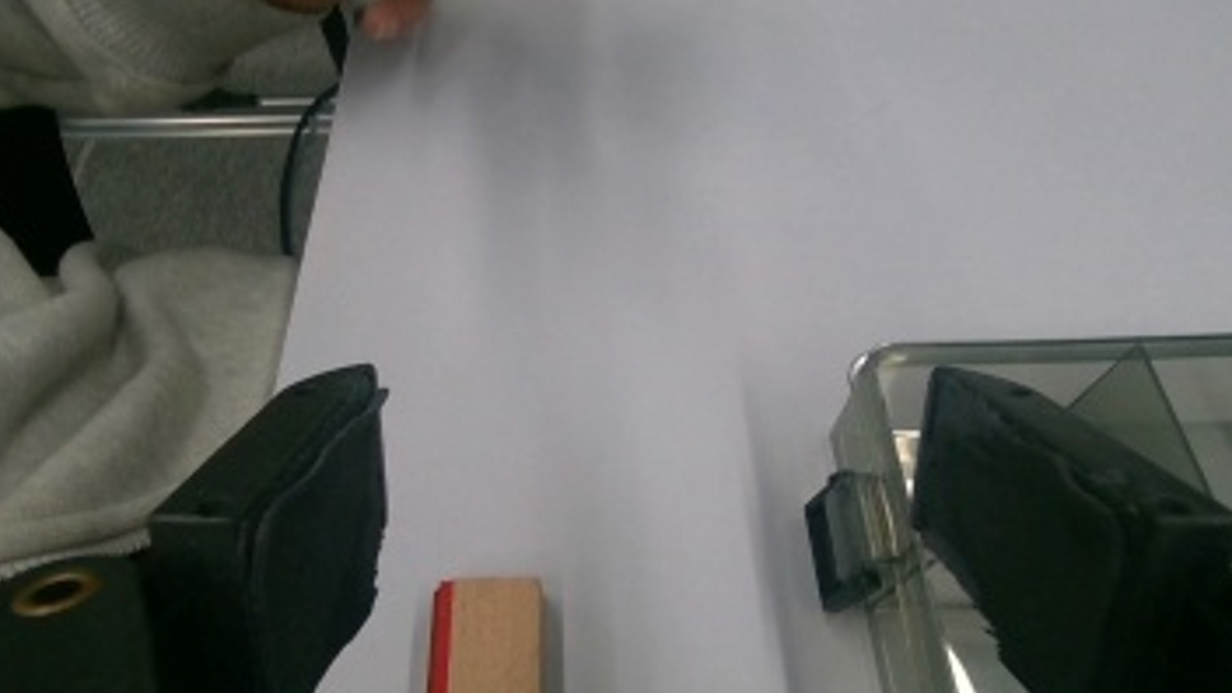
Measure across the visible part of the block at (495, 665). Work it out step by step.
Real size ~ 2.5 cm
Endpoints: (428, 665), (544, 665)
Size in pixels = 544 - 428 = 116 px
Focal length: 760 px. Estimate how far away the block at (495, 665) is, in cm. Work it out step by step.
Depth = focal length * real size / size in pixels = 760 * 2.5 / 116 = 16.4 cm
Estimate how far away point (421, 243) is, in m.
0.247
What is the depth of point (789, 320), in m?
0.228
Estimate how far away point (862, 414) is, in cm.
17.1
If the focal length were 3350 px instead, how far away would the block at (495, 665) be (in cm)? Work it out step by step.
Depth = focal length * real size / size in pixels = 3350 * 2.5 / 116 = 72.2 cm
